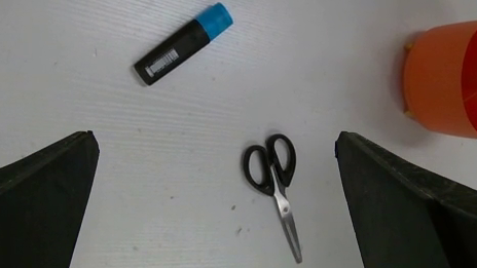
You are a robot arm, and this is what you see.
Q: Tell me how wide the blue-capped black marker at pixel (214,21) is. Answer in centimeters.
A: About 2.5 cm across.
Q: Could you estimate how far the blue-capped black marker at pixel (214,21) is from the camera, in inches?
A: 15.2 in, roughly.
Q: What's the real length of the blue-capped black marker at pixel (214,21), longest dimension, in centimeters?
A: Probably 10.5 cm.
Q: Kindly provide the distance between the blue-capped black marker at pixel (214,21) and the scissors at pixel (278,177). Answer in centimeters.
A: Approximately 18.3 cm.
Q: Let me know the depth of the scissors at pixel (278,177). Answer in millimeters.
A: 441 mm, roughly.
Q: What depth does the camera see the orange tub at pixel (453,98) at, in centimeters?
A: It's about 45.5 cm away.
